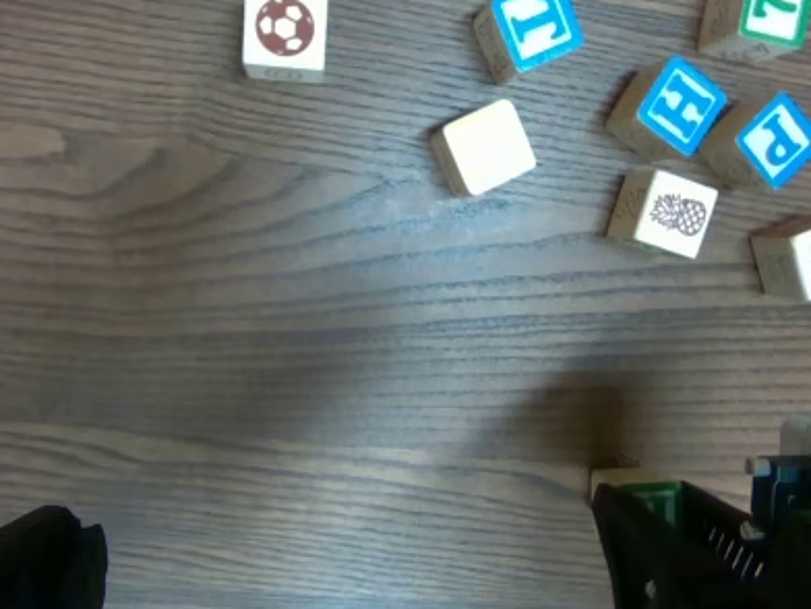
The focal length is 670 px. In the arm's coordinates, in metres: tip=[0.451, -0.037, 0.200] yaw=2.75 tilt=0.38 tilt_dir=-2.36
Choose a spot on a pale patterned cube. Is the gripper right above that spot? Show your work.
Pale patterned cube: at (665, 204)
Spot straight below the gripper: (337, 337)
Gap right in the picture ≈ 0.133 m
Gap up in the picture ≈ 0.059 m
Picture right, in the arm's axes = (cos(yaw), sin(yaw)) = (cos(2.75), sin(2.75)) = (-0.924, 0.382)
Picture up, in the arm's axes = (-sin(yaw), cos(yaw)) = (-0.382, -0.924)
Move = gap right × picture right + gap up × picture up = 0.133 × (-0.924, 0.382) + 0.059 × (-0.382, -0.924) = (-0.145, -0.004) m
Target = tip + move = (0.451, -0.037) + (-0.145, -0.004) = (0.306, -0.041) m
Length of the move = √((-0.145)² + (-0.004)²) = 0.145 m
Lined up (within 0.02 m)? 0.145 ≥ 0.02, so no
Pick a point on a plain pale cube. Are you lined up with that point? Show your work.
Plain pale cube: at (481, 143)
Spot straight below the gripper: (337, 337)
Gap right in the picture ≈ 0.054 m
Gap up in the picture ≈ 0.081 m
Picture right, in the arm's axes = (cos(yaw), sin(yaw)) = (cos(2.75), sin(2.75)) = (-0.924, 0.382)
Picture up, in the arm's axes = (-sin(yaw), cos(yaw)) = (-0.382, -0.924)
Move = gap right × picture right + gap up × picture up = 0.054 × (-0.924, 0.382) + 0.081 × (-0.382, -0.924) = (-0.081, -0.054) m
Target = tip + move = (0.451, -0.037) + (-0.081, -0.054) = (0.370, -0.091) m
Length of the move = √((-0.081)² + (-0.054)²) = 0.097 m
Lined up (within 0.02 m)? 0.097 ≥ 0.02, so no
